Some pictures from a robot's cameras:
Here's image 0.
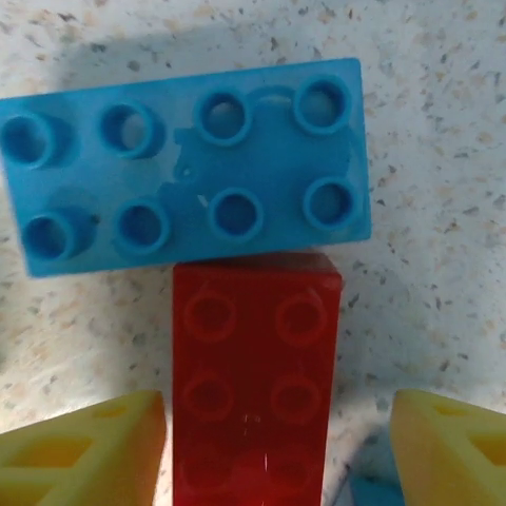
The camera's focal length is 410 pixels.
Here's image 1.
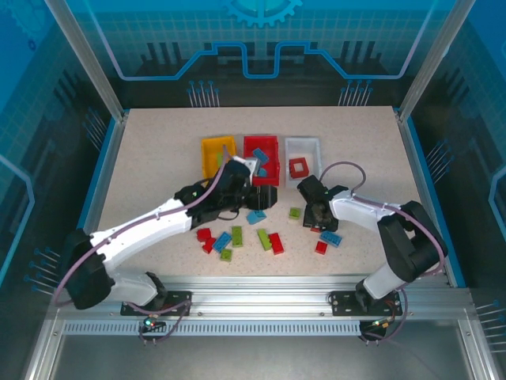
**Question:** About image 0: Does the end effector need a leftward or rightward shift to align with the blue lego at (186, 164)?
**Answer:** left

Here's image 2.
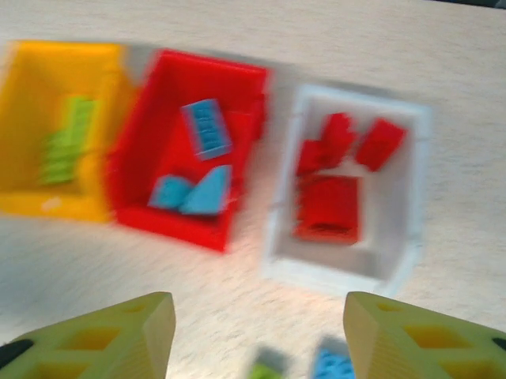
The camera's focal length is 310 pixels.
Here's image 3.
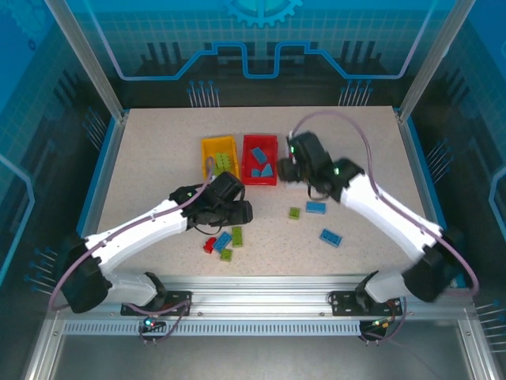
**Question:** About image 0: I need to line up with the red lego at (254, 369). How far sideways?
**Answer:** left 0.2in

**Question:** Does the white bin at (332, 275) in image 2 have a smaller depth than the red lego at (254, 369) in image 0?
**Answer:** no

